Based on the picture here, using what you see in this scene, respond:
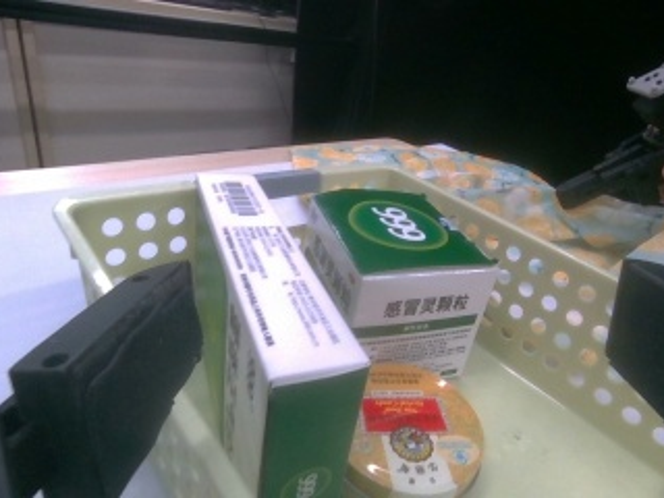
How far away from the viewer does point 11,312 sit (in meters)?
0.257

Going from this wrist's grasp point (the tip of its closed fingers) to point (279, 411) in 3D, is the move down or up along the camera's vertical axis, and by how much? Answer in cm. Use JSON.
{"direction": "down", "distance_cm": 3.5}

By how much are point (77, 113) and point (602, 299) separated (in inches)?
61.07

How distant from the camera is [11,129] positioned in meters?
1.302

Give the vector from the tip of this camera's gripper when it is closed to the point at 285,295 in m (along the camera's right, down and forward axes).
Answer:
(-0.031, 0.008, 0.031)

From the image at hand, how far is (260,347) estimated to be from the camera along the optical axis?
12.1 centimetres

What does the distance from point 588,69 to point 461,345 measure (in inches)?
31.09

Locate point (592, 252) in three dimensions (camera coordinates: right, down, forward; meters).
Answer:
(0.253, 0.003, 0.421)

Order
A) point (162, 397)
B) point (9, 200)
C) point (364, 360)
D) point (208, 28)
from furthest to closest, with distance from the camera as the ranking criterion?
point (208, 28)
point (9, 200)
point (364, 360)
point (162, 397)

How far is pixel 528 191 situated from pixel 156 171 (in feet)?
1.333

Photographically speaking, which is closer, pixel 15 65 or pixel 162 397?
pixel 162 397

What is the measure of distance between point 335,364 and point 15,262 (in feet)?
0.877

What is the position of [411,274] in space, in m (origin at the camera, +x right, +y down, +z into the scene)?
(0.036, 0.012, 0.202)

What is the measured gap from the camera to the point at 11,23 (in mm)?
1191

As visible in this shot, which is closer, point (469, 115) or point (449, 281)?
point (449, 281)

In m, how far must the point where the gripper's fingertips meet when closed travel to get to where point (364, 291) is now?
0.087

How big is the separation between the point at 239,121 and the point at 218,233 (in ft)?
5.704

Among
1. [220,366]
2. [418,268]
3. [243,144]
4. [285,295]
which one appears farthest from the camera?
[243,144]

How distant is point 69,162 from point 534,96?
1.358 metres

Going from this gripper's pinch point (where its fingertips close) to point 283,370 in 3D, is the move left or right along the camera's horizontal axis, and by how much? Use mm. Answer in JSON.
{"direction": "left", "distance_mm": 29}

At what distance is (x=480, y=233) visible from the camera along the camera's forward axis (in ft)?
0.877

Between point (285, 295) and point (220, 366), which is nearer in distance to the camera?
point (285, 295)

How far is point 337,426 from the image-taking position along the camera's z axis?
128 mm

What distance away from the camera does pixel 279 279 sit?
15.0 centimetres

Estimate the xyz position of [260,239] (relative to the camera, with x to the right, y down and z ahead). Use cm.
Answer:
(-2.7, -0.4, 17.2)

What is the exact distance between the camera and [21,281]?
27.9 centimetres

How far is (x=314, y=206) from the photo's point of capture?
0.250 m
